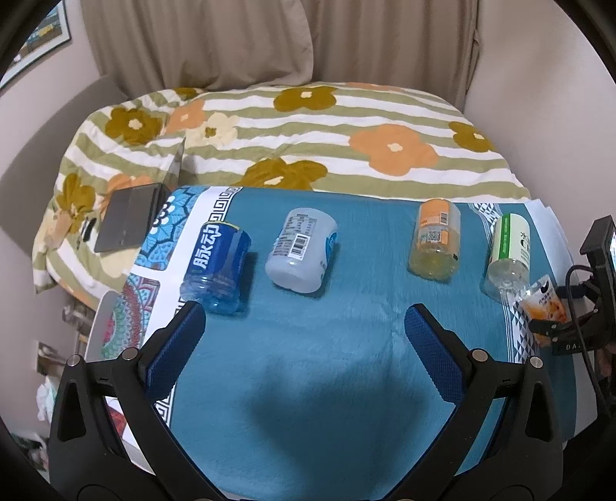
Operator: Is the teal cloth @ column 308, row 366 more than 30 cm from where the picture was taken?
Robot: No
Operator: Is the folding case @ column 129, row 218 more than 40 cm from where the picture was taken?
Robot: Yes
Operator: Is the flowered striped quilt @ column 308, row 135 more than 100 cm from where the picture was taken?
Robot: No
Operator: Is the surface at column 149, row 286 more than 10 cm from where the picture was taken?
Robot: Yes
